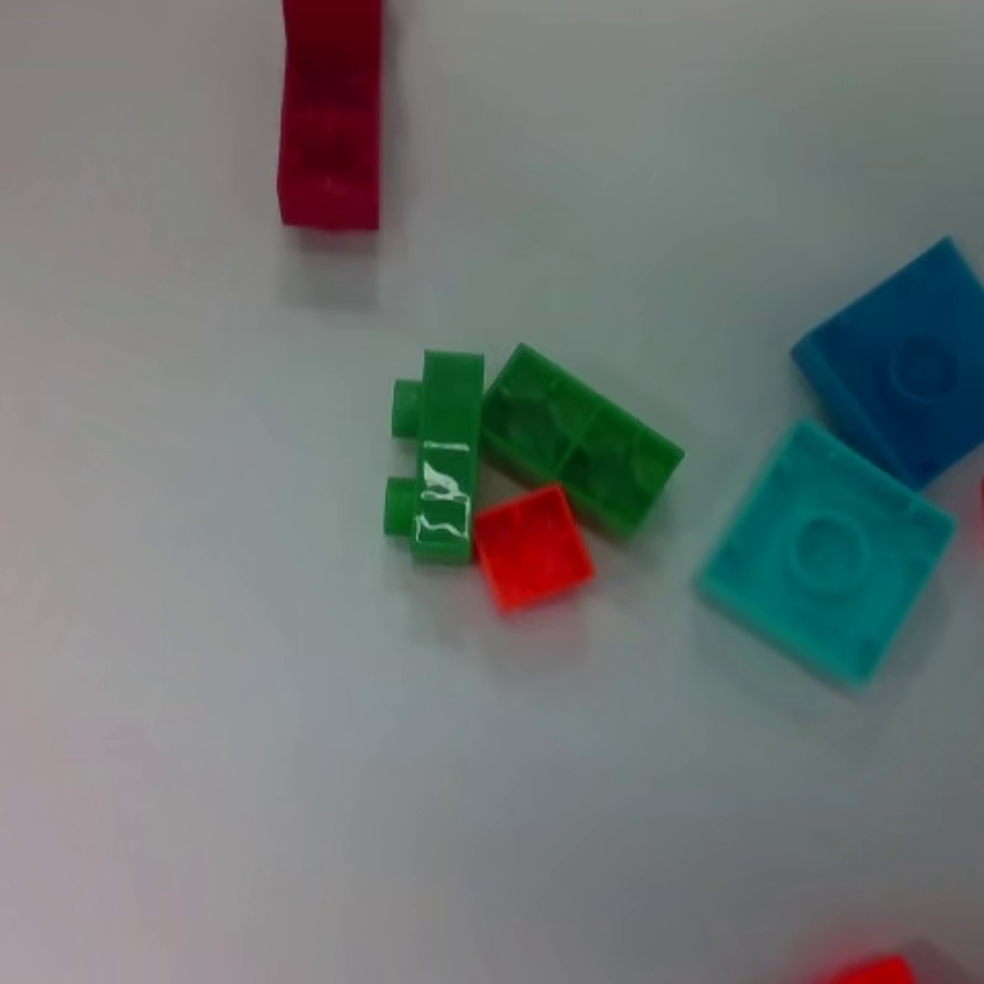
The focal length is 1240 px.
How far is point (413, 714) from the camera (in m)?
0.19
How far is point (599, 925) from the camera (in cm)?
19.3
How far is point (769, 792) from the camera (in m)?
0.20
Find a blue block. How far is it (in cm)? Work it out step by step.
Pixel: (921, 370)
Opposite edges: (867, 296), (975, 446)
Span in pixels = √((975 − 867)² + (446 − 296)²) = 185 px
True span ≈ 3.1 cm
Distance = focal length × true span ÷ span in pixels = 1240 × 3.1 ÷ 185 = 20.8 cm
